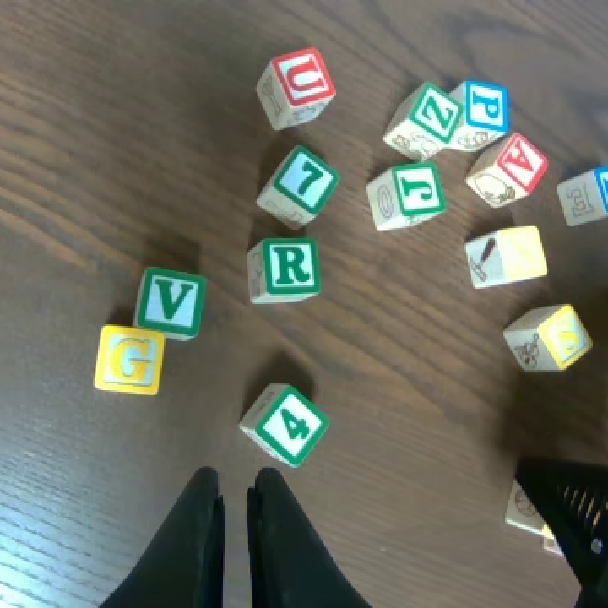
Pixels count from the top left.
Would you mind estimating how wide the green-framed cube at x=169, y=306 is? roughly 31 millimeters
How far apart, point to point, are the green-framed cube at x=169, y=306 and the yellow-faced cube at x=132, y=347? roughly 26 millimeters
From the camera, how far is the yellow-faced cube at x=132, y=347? roughly 261 millimeters
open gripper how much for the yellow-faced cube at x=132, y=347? roughly 29 millimeters
